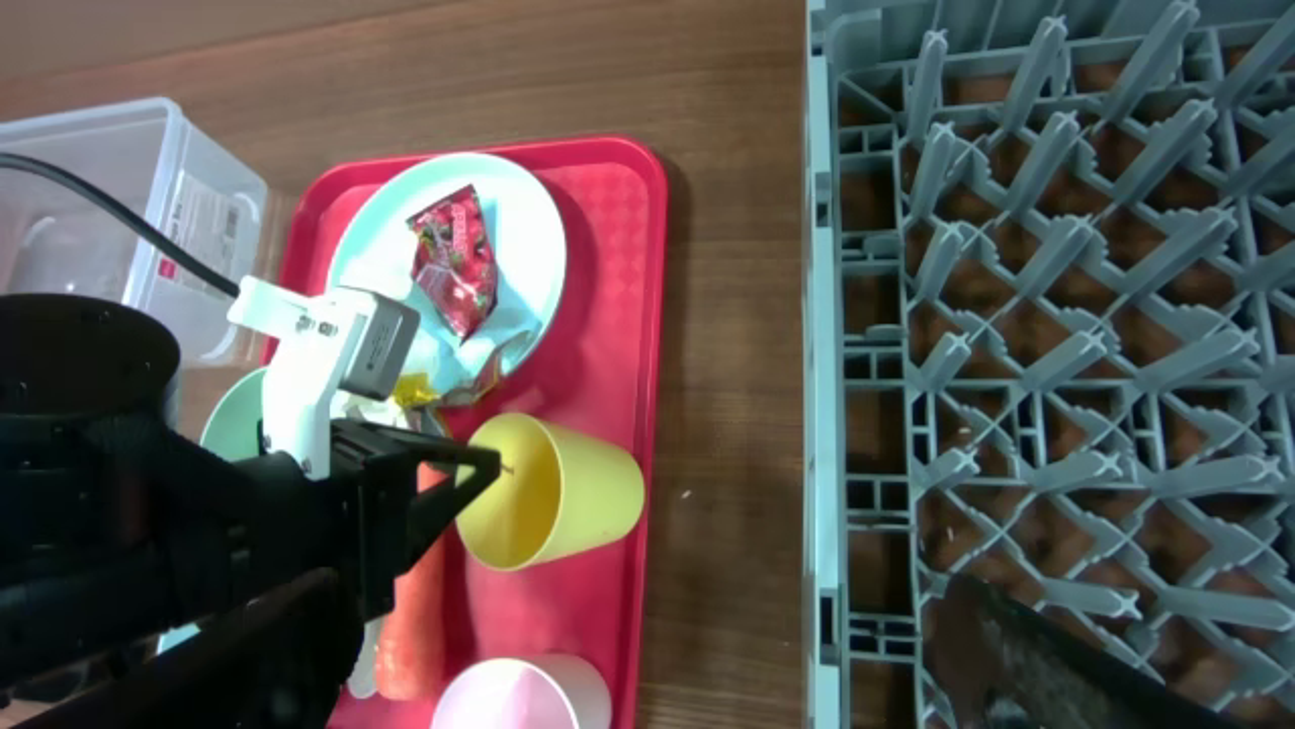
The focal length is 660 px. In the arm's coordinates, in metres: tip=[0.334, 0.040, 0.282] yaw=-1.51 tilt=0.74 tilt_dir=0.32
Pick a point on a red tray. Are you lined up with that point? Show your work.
Red tray: pixel (563, 606)
Spot straight below the gripper: (759, 565)
Offset right in the image ≈ -0.115 m
Offset up in the image ≈ -0.024 m
Image right, in the arm's axes = (cos(yaw), sin(yaw)) = (cos(-1.51), sin(-1.51)) = (0.061, -0.998)
Image up, in the arm's axes = (-sin(yaw), cos(yaw)) = (0.998, 0.061)
Move = offset right × image right + offset up × image up = -0.115 × (0.061, -0.998) + (-0.024) × (0.998, 0.061) = (-0.031, 0.113) m
Goal = tip + move = (0.334, 0.040) + (-0.031, 0.113) = (0.303, 0.153) m
Length of the move = √((-0.031)² + 0.113²) = 0.117 m
Lined up (within 0.02 m)? 0.117 ≥ 0.02, so no
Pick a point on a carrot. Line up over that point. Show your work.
Carrot: pixel (411, 640)
Spot straight below the gripper: (759, 565)
Offset right in the image ≈ -0.197 m
Offset up in the image ≈ -0.043 m
Image right, in the arm's axes = (cos(yaw), sin(yaw)) = (cos(-1.51), sin(-1.51)) = (0.061, -0.998)
Image up, in the arm's axes = (-sin(yaw), cos(yaw)) = (0.998, 0.061)
Move = offset right × image right + offset up × image up = -0.197 × (0.061, -0.998) + (-0.043) × (0.998, 0.061) = (-0.055, 0.194) m
Goal = tip + move = (0.334, 0.040) + (-0.055, 0.194) = (0.279, 0.234) m
Length of the move = √((-0.055)² + 0.194²) = 0.202 m
Lined up before moving (within 0.02 m)? 0.202 ≥ 0.02, so no
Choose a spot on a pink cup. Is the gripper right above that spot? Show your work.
Pink cup: pixel (541, 691)
Spot straight below the gripper: (759, 565)
Offset right in the image ≈ -0.101 m
Offset up in the image ≈ -0.057 m
Image right, in the arm's axes = (cos(yaw), sin(yaw)) = (cos(-1.51), sin(-1.51)) = (0.061, -0.998)
Image up, in the arm's axes = (-sin(yaw), cos(yaw)) = (0.998, 0.061)
Move = offset right × image right + offset up × image up = -0.101 × (0.061, -0.998) + (-0.057) × (0.998, 0.061) = (-0.063, 0.097) m
Goal = tip + move = (0.334, 0.040) + (-0.063, 0.097) = (0.271, 0.137) m
Length of the move = √((-0.063)² + 0.097²) = 0.116 m
Lined up (within 0.02 m)? 0.116 ≥ 0.02, so no
